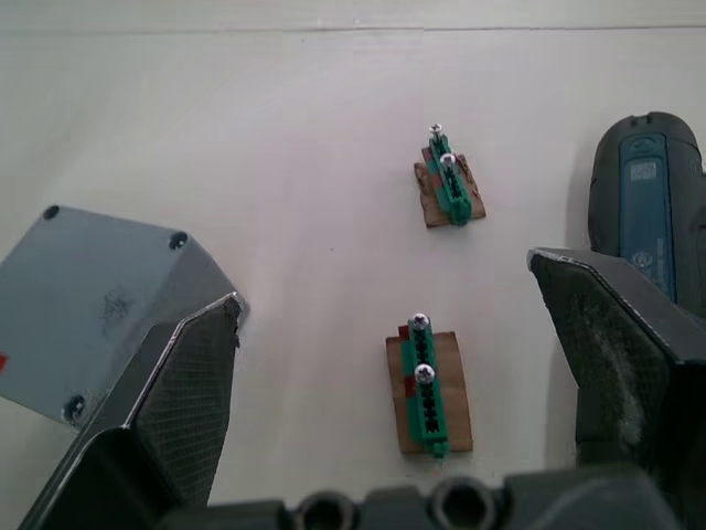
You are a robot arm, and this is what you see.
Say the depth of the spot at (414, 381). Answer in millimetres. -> 149 mm
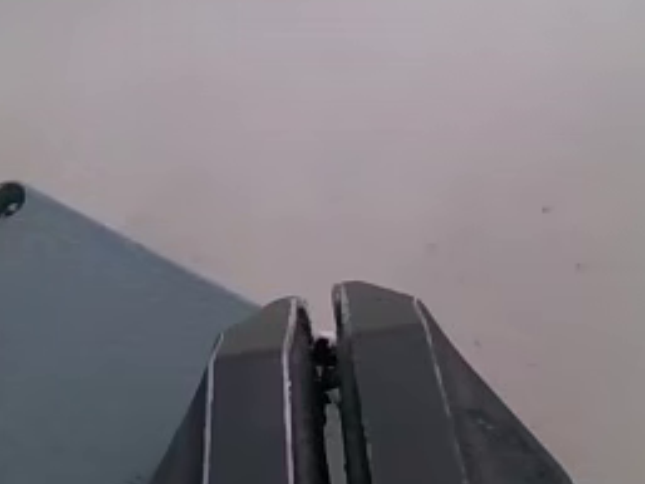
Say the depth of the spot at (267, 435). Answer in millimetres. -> 71 mm
